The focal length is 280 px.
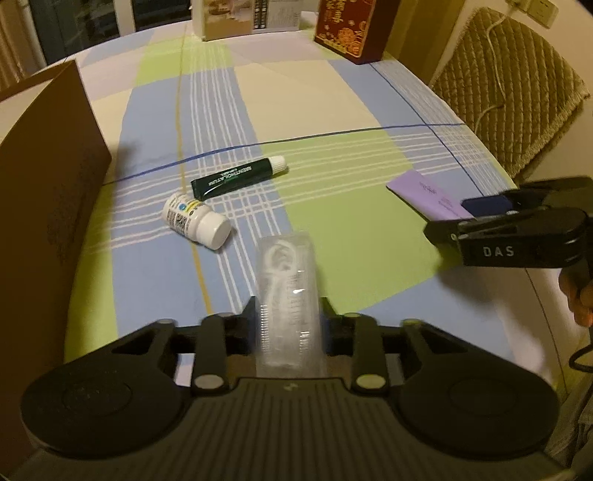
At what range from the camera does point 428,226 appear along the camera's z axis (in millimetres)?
210

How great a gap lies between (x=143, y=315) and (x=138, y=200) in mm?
100

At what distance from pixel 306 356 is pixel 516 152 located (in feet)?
2.61

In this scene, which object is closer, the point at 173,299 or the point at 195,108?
the point at 173,299

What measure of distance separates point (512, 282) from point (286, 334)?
237mm

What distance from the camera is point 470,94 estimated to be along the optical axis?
24.55 inches

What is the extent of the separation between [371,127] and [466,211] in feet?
0.47

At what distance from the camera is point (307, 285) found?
0.13 metres

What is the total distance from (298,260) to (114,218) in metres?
0.17

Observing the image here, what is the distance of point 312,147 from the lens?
258 mm

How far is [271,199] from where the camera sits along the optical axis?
0.22m

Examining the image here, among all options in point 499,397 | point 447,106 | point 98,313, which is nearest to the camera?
point 499,397

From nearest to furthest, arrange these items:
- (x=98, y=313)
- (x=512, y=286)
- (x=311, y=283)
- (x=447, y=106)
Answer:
1. (x=311, y=283)
2. (x=98, y=313)
3. (x=512, y=286)
4. (x=447, y=106)

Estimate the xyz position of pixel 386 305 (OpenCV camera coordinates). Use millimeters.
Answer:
(68, 50, 185)

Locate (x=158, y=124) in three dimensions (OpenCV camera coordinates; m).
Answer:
(-0.143, -0.120, 0.256)

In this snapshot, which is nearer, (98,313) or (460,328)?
(98,313)

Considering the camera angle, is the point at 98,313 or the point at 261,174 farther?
the point at 261,174

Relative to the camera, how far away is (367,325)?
9.2 centimetres

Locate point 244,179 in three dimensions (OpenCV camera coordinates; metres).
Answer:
(-0.038, -0.046, 0.219)

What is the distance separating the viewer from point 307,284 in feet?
0.42

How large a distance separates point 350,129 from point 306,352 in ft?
0.80

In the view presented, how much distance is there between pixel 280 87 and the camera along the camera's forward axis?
0.31 m

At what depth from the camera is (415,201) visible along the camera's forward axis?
0.23 m
